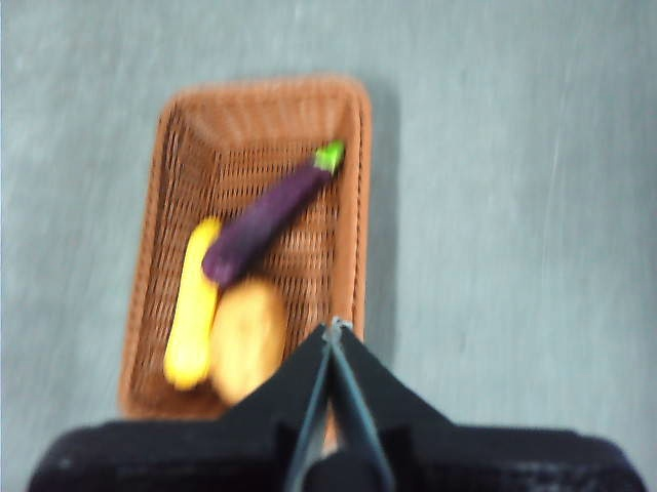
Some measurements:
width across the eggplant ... 0.034 m
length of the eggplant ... 0.170 m
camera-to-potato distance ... 0.354 m
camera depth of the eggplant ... 0.384 m
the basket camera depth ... 0.390 m
